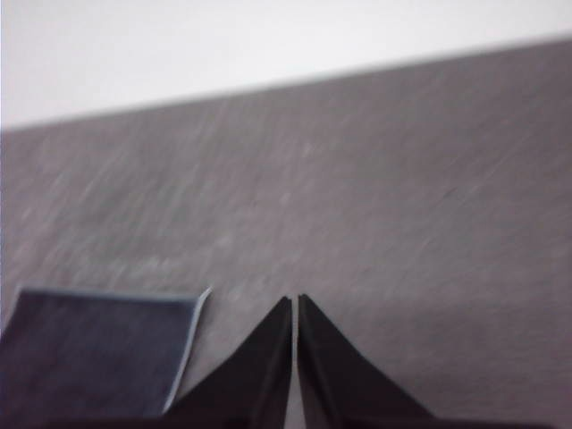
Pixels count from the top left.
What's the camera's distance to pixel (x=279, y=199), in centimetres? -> 49 centimetres.
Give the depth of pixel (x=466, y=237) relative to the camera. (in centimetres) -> 39 centimetres.
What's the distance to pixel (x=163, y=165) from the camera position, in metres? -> 0.61 metres.
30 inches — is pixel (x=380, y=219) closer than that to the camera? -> Yes.
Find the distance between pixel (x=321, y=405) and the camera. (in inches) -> 3 inches.
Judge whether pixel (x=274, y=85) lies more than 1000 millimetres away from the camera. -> No.
